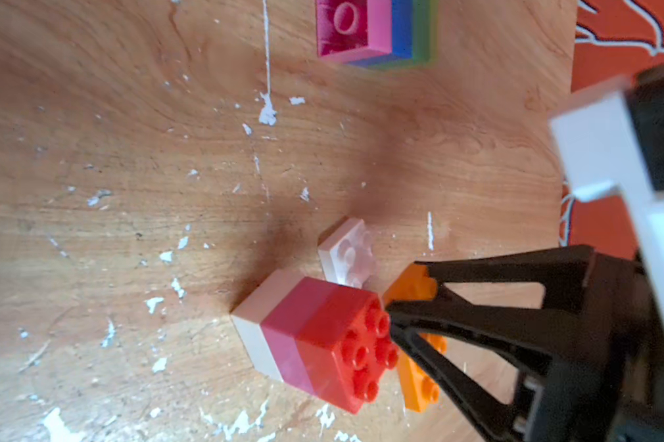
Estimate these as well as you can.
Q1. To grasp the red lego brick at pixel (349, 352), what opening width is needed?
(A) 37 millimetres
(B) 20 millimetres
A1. A

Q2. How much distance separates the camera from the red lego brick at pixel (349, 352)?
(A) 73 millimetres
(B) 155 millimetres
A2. B

